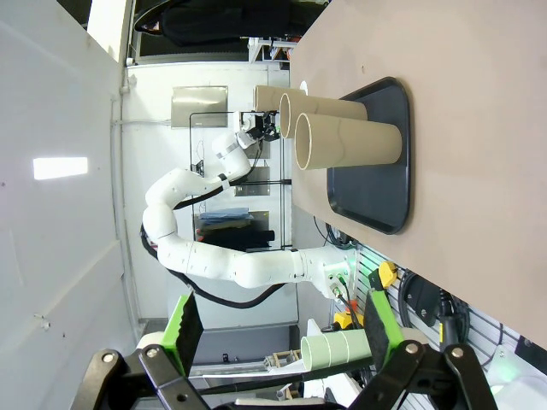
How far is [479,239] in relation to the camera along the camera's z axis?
0.313 meters

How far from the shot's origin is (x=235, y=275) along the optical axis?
928 millimetres

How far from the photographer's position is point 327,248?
3.373 feet

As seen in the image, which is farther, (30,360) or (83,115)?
(83,115)

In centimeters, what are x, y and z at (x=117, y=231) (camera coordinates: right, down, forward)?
(-220.2, 26.2, 385.6)

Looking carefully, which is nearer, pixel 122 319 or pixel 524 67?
pixel 524 67

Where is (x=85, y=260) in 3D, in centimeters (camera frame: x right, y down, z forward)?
(-203.5, 49.9, 280.5)

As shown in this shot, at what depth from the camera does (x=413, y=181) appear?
44.2 cm

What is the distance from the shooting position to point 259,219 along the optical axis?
427.7 cm

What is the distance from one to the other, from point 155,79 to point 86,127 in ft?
4.869

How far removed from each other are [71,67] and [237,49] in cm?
250.6

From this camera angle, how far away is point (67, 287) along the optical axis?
234.9 cm

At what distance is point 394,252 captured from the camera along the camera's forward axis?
505 millimetres

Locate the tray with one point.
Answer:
[375, 171]

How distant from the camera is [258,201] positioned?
13.948 feet

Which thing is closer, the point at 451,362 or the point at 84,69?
the point at 451,362

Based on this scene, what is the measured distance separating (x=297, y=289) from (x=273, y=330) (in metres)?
0.949

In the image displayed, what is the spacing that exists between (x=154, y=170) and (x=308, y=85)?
11.922ft
